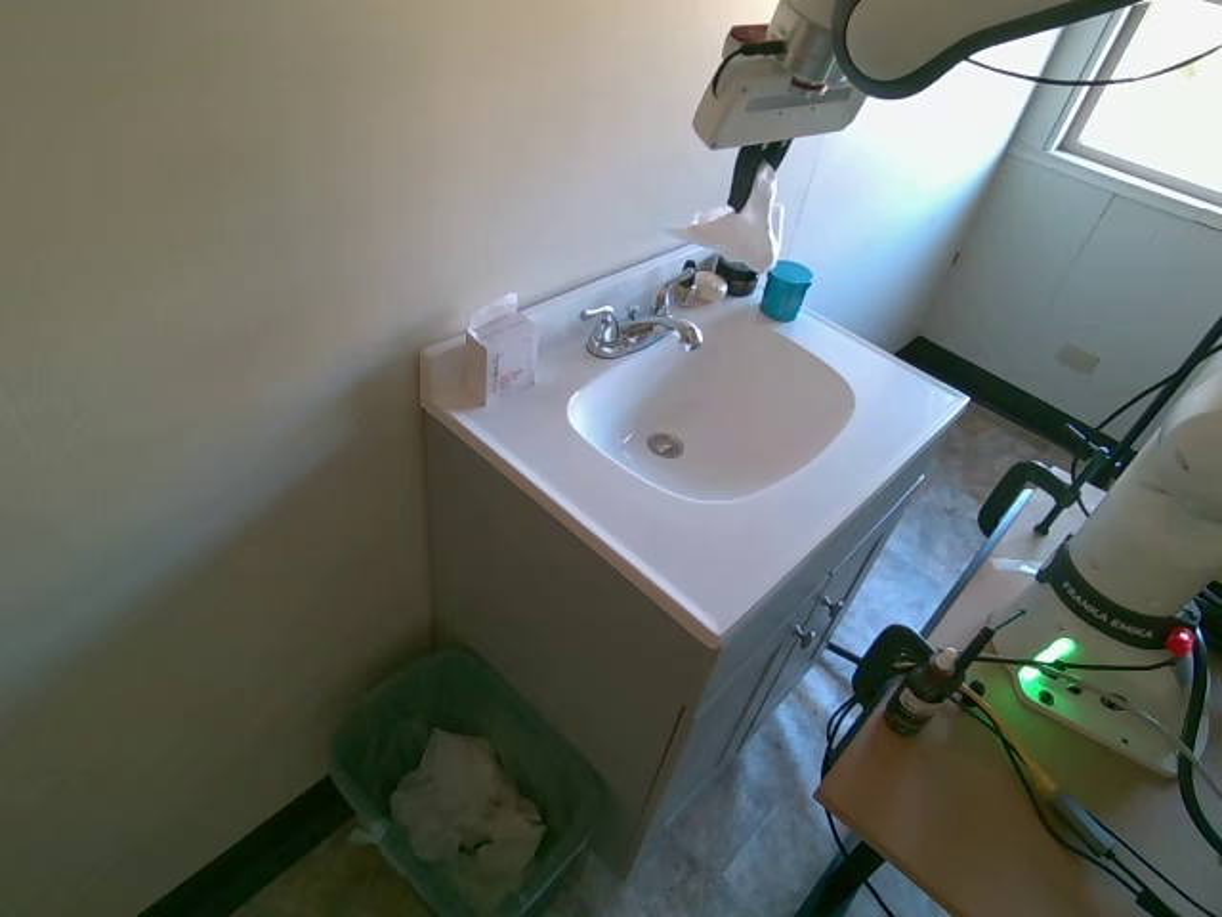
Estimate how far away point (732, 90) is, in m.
0.681
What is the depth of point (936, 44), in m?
0.536
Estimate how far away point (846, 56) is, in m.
0.570
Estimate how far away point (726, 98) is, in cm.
68.7
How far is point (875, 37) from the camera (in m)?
0.547
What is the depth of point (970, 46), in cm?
53.0
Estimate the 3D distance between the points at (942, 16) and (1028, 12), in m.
0.054
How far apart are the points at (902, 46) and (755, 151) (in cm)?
24.1
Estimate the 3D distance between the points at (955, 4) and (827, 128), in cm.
27.5
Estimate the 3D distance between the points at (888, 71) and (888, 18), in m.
0.036
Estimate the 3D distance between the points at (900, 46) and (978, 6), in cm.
5.3
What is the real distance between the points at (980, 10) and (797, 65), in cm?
19.5
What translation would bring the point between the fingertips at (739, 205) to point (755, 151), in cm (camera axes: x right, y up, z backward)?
0.2, 2.9, 7.8
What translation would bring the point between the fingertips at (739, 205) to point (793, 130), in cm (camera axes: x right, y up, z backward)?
4.0, 4.6, 8.8
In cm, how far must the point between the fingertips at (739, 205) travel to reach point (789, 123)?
11.7
